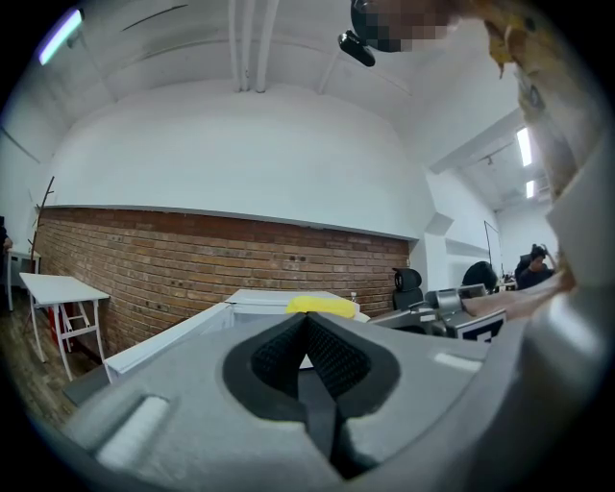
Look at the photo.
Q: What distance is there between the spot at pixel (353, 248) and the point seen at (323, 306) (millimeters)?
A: around 929 mm
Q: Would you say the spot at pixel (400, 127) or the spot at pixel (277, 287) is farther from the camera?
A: the spot at pixel (400, 127)
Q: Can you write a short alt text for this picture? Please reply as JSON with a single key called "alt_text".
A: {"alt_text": "Fisheye view from a gripper facing a yellow item on a white surface, with a brick and white wall behind"}
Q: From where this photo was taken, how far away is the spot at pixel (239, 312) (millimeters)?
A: around 411 mm
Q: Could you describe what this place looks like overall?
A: It's an indoor room with white upper walls, a brick lower wall and bright strip lights, seen through a wide fisheye lens. A gripper fills the foreground, with something yellow on a white surface just beyond it. A white table stands to the left, and people are partly visible toward the right.
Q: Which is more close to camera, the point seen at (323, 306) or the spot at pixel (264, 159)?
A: the point seen at (323, 306)
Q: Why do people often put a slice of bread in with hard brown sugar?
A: The sugar takes up moisture from the bread, which softens it again.
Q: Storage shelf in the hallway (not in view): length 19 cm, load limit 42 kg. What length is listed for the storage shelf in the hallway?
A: The storage shelf's listed length is 19 cm.
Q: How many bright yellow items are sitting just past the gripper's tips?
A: Just one
